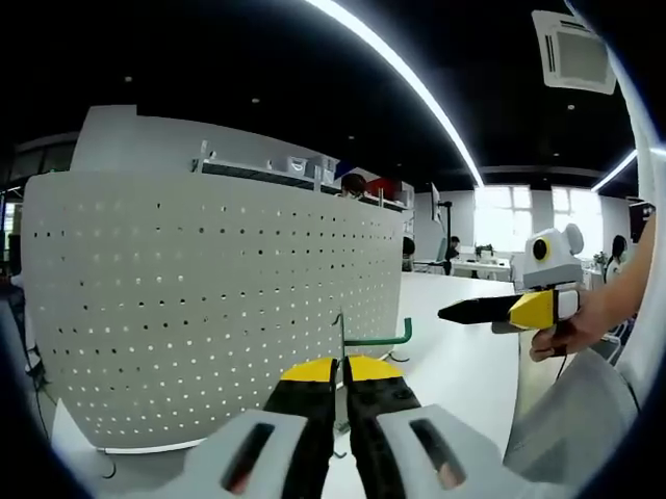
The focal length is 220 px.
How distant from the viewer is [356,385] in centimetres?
7.4

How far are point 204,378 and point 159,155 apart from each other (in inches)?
107.00

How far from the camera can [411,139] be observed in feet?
10.433

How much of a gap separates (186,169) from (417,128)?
3259mm

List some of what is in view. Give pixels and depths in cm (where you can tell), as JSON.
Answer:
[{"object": "green hook", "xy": [377, 341]}, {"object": "white counter", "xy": [459, 364], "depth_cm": 44.7}, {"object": "white perforated plate", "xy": [208, 301], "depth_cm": 21.9}]

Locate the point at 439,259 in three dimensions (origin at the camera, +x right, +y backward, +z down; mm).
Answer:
(1049, -2071, 51)

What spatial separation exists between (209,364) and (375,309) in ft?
1.140

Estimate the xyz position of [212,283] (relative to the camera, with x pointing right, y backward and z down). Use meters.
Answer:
(-0.142, -0.223, 0.033)

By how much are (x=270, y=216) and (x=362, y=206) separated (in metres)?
0.196

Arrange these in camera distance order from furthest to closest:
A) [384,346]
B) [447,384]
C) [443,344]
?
1. [443,344]
2. [384,346]
3. [447,384]

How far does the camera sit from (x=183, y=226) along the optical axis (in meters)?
0.194

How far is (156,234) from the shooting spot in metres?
0.171

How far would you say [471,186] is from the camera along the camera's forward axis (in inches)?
183.68

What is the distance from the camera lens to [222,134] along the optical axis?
89.39 inches

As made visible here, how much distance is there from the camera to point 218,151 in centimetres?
226.7

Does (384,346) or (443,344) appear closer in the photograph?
(384,346)

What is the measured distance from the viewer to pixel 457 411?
0.929 ft

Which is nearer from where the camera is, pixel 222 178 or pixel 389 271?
pixel 222 178
